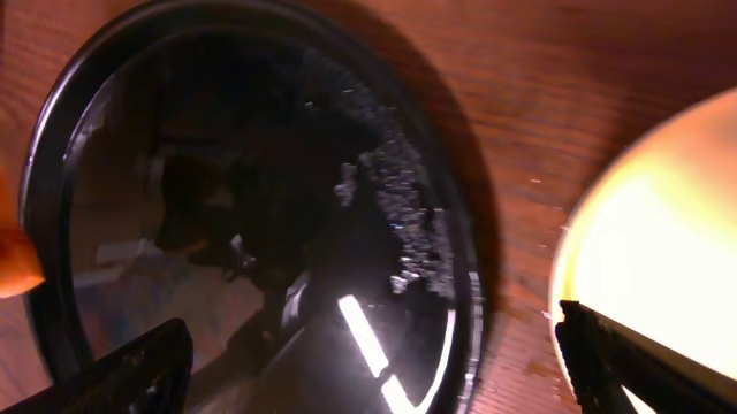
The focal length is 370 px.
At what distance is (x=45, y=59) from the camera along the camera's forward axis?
0.995ft

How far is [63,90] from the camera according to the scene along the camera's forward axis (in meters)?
0.27

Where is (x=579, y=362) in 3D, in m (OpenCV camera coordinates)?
(0.051, 0.037, 0.087)

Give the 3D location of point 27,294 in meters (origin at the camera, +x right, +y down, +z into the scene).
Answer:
(-0.278, 0.074, 0.304)

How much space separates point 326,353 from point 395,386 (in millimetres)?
46

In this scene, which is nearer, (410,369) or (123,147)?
(410,369)

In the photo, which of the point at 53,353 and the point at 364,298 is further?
the point at 53,353

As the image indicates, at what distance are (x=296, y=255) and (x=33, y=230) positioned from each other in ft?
0.77

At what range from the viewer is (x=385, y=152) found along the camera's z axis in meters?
0.21

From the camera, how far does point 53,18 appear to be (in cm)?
29.7

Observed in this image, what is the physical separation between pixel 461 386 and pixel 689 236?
0.13 meters

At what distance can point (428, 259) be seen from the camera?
0.20 m

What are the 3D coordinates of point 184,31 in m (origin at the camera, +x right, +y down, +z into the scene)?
(-0.117, -0.113, 0.240)

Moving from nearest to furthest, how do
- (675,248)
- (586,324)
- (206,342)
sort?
(586,324)
(675,248)
(206,342)

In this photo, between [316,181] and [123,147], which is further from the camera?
[123,147]

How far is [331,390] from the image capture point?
232 mm

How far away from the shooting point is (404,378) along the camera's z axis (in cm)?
21.5

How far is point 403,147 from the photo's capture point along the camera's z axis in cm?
20.3

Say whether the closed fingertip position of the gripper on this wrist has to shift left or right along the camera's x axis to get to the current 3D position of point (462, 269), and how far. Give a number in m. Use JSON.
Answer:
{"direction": "right", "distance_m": 0.051}

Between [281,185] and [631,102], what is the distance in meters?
0.19

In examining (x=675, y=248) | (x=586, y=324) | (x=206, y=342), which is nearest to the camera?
(x=586, y=324)

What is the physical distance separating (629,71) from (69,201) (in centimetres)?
39.1

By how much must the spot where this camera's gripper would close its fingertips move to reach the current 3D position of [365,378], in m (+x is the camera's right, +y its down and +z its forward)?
(0.000, 0.069, 0.129)

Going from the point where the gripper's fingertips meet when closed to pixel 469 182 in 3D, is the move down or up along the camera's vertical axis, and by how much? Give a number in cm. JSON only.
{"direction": "up", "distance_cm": 4.7}

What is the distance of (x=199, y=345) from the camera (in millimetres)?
267

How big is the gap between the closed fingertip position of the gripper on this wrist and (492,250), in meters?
0.12

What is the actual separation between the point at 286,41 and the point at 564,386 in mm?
241
